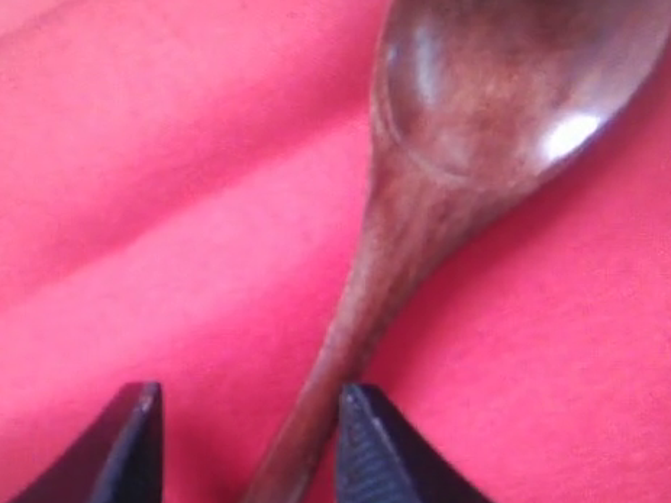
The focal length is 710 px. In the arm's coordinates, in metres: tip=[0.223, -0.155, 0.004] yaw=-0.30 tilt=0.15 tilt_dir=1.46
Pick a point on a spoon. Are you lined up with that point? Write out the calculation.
Spoon: pixel (512, 48)
Spot straight below the gripper: (260, 395)
Gap right in the image: about 0.040 m
Gap up in the image: about 0.064 m
Image right, in the arm's axes = (cos(yaw), sin(yaw)) = (cos(-0.30), sin(-0.30)) = (0.955, -0.296)
Image up, in the arm's axes = (-sin(yaw), cos(yaw)) = (0.296, 0.955)
Move = gap right * image right + gap up * image up = 0.040 * (0.955, -0.296) + 0.064 * (0.296, 0.955) = (0.057, 0.049) m
Target = tip + move = (0.223, -0.155) + (0.057, 0.049) = (0.280, -0.106) m
Distance to move = sqrt(0.057^2 + 0.049^2) = 0.075 m
Lined up (within 0.02 m)? 0.075 >= 0.02, so no
